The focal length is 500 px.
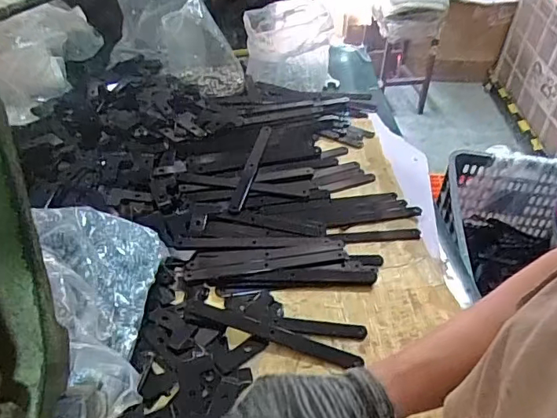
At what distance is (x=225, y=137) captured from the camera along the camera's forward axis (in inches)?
32.15

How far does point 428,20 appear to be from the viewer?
2373 mm

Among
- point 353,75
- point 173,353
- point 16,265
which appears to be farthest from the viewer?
point 353,75

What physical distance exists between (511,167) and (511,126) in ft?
4.011

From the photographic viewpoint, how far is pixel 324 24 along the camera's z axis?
872 millimetres

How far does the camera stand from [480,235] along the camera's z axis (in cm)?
164.4

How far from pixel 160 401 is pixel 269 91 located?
616 mm

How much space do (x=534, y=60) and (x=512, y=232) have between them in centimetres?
125.1

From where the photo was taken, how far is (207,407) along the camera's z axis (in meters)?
0.484

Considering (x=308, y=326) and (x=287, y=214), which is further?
(x=287, y=214)

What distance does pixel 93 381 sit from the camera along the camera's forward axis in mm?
445

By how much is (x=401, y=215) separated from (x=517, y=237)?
108.7cm

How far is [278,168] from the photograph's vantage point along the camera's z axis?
0.770 m

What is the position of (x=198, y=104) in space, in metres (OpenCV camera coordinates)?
(-0.142, -0.186, 0.880)

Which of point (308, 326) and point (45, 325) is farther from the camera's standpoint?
point (308, 326)

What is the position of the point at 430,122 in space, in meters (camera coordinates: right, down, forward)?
(0.802, -0.460, 2.656)

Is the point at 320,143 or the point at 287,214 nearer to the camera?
the point at 287,214

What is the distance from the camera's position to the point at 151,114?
0.849 m

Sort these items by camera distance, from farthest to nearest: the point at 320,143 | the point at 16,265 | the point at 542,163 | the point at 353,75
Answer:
the point at 542,163, the point at 353,75, the point at 320,143, the point at 16,265

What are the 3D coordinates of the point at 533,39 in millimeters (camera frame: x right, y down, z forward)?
(1253, -831, 2472)

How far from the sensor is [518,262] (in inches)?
59.03

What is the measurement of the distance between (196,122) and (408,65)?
7.188 ft

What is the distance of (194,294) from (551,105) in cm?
220.8
